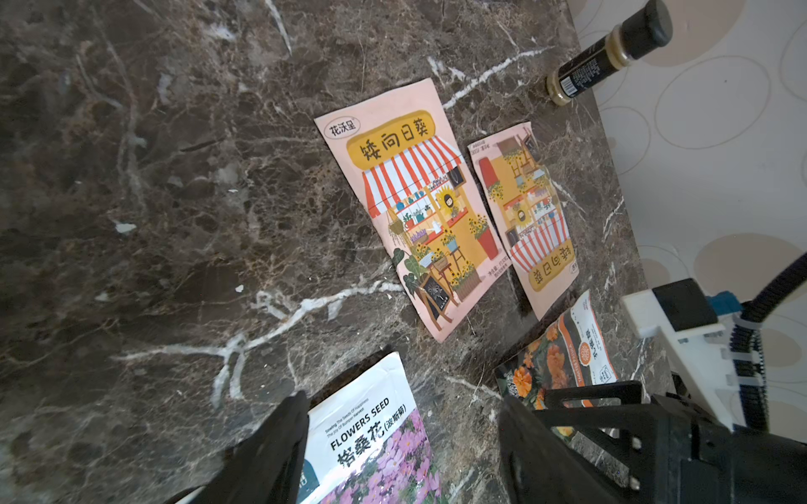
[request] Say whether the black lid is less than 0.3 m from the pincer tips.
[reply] no
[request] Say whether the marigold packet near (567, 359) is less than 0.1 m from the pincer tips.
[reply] no
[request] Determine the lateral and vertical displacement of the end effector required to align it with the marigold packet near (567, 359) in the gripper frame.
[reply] 0.183 m right, 0.148 m down
